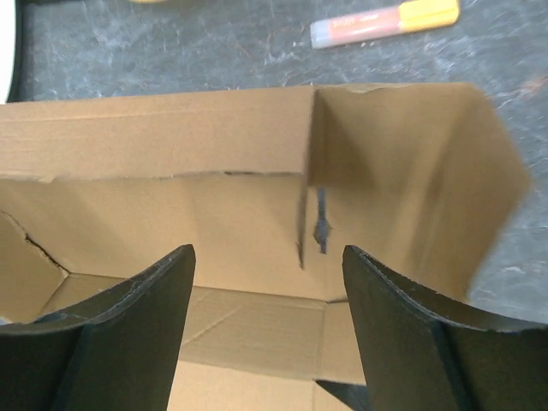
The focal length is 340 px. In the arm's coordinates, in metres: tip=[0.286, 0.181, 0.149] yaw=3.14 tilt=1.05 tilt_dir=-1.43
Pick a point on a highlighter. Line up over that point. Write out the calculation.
Highlighter: at (412, 16)
Going straight down, the gripper lands at: (296, 255)
Gap right in the image ≈ 0.093 m
Gap up in the image ≈ 0.187 m
Image right, in the arm's axes = (cos(yaw), sin(yaw)) = (cos(3.14), sin(3.14)) = (-1.000, 0.002)
Image up, in the arm's axes = (-sin(yaw), cos(yaw)) = (-0.002, -1.000)
Move = gap right * image right + gap up * image up = 0.093 * (-1.000, 0.002) + 0.187 * (-0.002, -1.000) = (-0.093, -0.187) m
Target = tip + move = (0.286, 0.181) + (-0.093, -0.187) = (0.193, -0.006) m
Length of the move = sqrt((-0.093)^2 + (-0.187)^2) = 0.209 m
Lined up before the move (within 0.02 m)? 0.209 >= 0.02, so no
